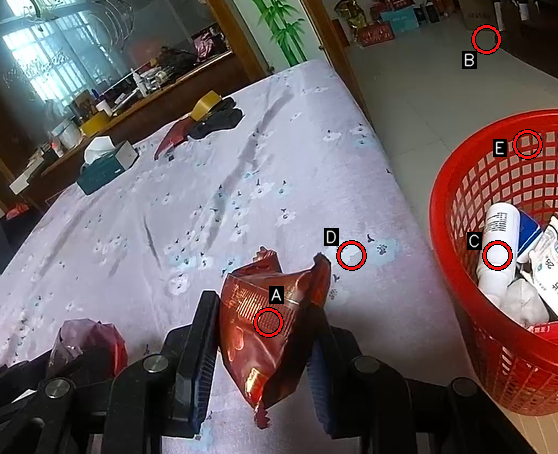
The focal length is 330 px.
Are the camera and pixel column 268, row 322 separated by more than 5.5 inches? no
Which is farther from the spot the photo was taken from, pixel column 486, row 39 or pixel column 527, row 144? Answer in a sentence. When pixel column 486, row 39 and pixel column 527, row 144 are compared by camera distance, the farther is pixel column 486, row 39.
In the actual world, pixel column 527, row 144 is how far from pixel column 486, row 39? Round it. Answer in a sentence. The Euclidean distance from pixel column 527, row 144 to pixel column 486, row 39 measures 126 inches.
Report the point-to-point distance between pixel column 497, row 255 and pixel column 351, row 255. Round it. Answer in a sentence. The distance of pixel column 497, row 255 from pixel column 351, row 255 is about 4 inches.
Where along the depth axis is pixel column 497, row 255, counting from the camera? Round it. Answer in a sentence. The camera's distance to pixel column 497, row 255 comes out to 8 inches.
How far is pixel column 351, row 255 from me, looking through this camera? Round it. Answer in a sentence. The estimated depth of pixel column 351, row 255 from the camera is 8 inches.
